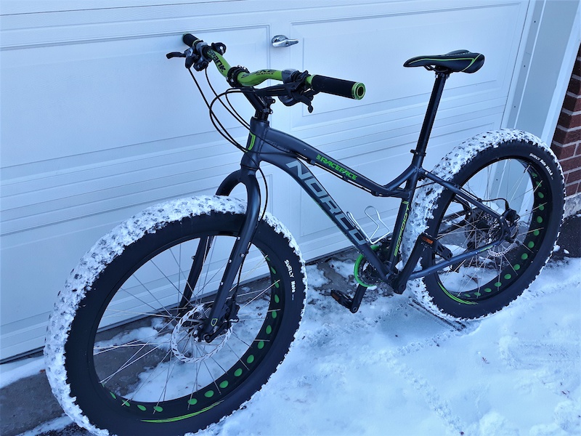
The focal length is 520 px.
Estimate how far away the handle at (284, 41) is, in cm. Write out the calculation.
Edges: (271, 41), (298, 41)
Physical span: about 9.1 cm
Apparent span = 298 - 271 = 27 px
Depth = focal length * physical span / apparent span = 520 * 9.1 / 27 = 175.3 cm
